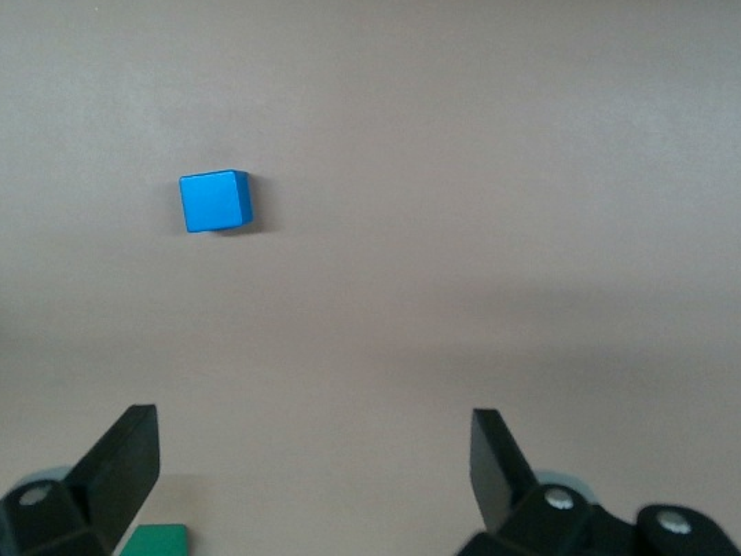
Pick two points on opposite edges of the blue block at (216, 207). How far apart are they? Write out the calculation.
True size ≈ 4.9 cm
Opposite edges: (212, 172), (220, 229)
Size in pixels = sqrt((220 - 212)^2 + (229 - 172)^2) = 58 px
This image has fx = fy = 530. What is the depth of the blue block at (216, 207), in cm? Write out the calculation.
Distance from the camera = focal length * true size / size in pixels = 530 * 4.9 / 58 = 44.8 cm
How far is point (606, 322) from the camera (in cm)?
51.0
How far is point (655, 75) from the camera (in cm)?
48.7
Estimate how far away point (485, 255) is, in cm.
50.4
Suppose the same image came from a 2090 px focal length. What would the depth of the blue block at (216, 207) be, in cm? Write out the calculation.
Distance from the camera = focal length * true size / size in pixels = 2090 * 4.9 / 58 = 176.6 cm
